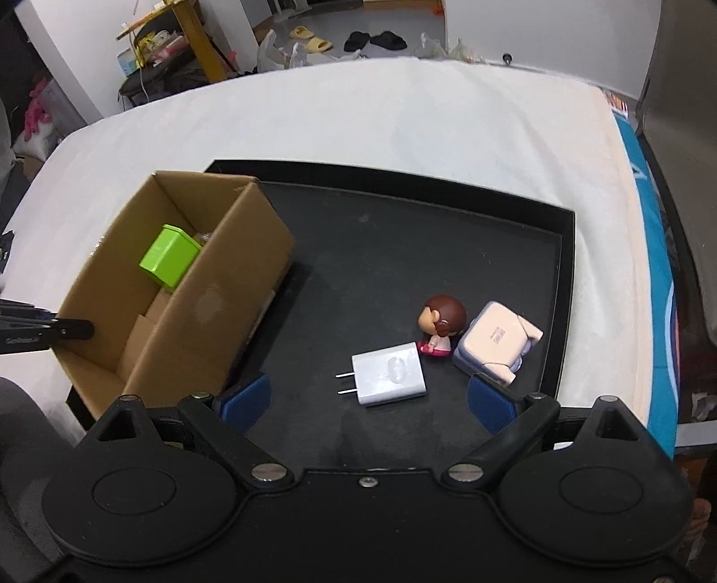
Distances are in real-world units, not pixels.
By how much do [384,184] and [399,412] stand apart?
21.1cm

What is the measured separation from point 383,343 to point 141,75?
1794 millimetres

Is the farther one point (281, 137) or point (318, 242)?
point (281, 137)

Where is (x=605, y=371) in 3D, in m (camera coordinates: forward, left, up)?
(0.204, -0.180, -0.056)

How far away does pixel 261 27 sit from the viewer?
2000 mm

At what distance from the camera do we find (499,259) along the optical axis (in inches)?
10.82

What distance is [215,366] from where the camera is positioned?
0.220 meters

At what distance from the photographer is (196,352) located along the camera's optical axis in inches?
7.94

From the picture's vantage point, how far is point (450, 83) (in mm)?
422

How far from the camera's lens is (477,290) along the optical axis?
266 mm

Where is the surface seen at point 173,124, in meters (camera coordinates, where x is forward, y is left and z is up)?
(0.556, 0.415, 0.367)

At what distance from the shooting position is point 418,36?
147.0 centimetres

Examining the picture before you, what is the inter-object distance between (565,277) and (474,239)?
0.089 metres

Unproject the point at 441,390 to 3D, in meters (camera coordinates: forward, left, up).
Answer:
(0.237, -0.054, -0.069)

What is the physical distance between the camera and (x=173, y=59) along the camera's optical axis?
1.068 meters

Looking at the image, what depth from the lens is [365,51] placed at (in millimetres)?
1449

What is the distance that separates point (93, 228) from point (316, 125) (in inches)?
17.58

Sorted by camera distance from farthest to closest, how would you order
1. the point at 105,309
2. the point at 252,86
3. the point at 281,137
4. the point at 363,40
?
the point at 363,40 > the point at 252,86 > the point at 281,137 > the point at 105,309

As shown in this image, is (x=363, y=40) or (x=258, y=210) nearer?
(x=258, y=210)

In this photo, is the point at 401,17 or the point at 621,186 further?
the point at 401,17

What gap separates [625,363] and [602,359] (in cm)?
2.4

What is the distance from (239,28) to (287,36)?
619 mm

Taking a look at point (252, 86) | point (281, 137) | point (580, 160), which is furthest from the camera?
point (252, 86)
